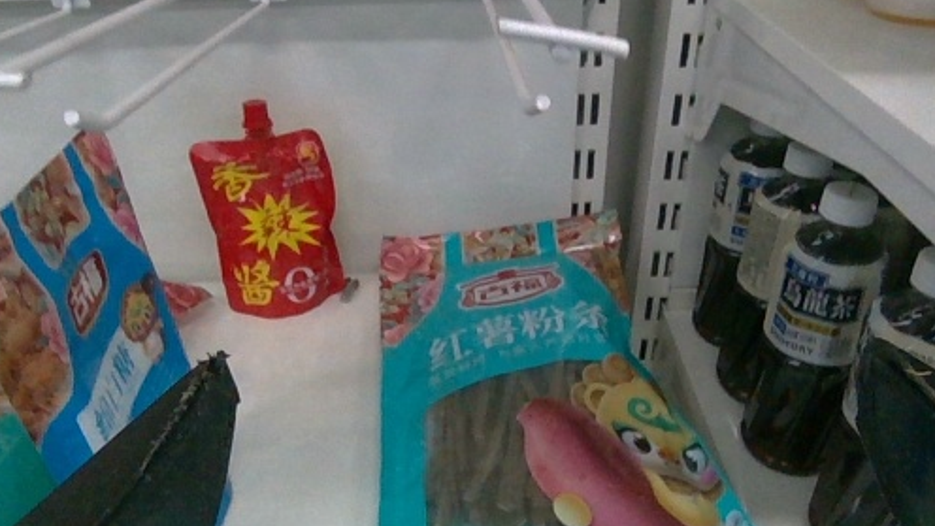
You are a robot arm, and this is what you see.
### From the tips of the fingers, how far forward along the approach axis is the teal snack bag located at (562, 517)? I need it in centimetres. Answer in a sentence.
Ignoring sideways offset, the teal snack bag located at (562, 517) is ahead of the fingertips along the gripper's axis by 17.6 cm.

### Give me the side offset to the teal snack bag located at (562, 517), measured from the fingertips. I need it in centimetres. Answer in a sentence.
The side-to-side move that centers the gripper on the teal snack bag located at (562, 517) is 3.8 cm right.

